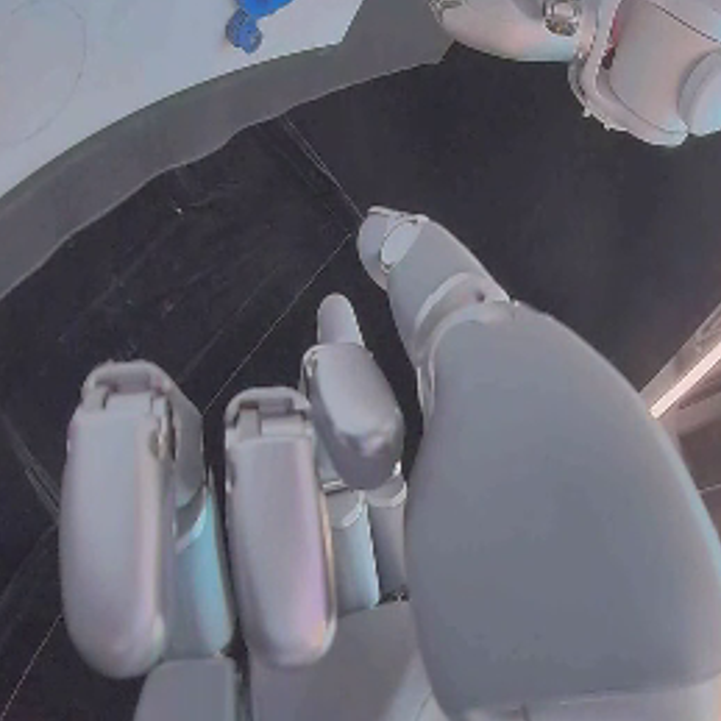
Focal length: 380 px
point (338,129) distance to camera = 88.8cm
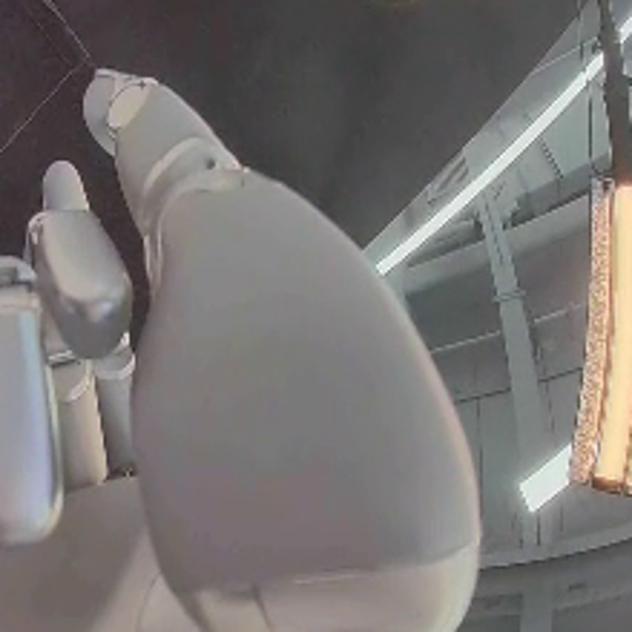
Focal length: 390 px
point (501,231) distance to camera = 284.6cm
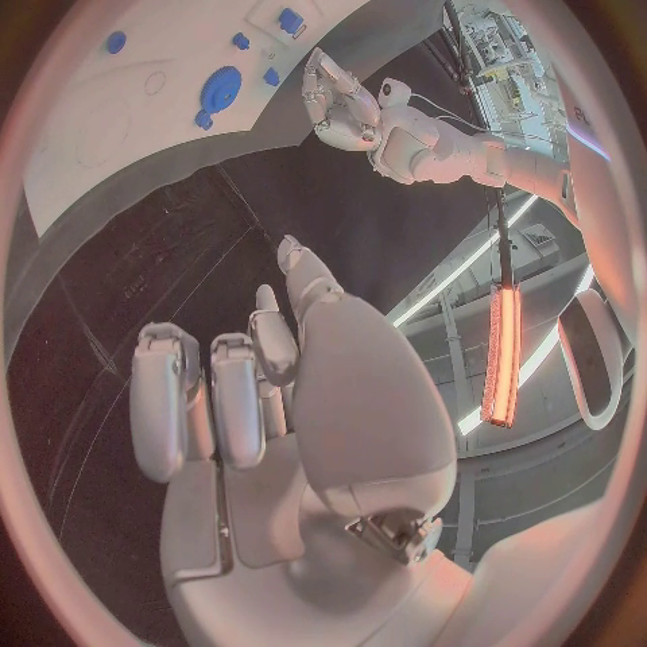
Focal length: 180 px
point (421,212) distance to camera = 98.9cm
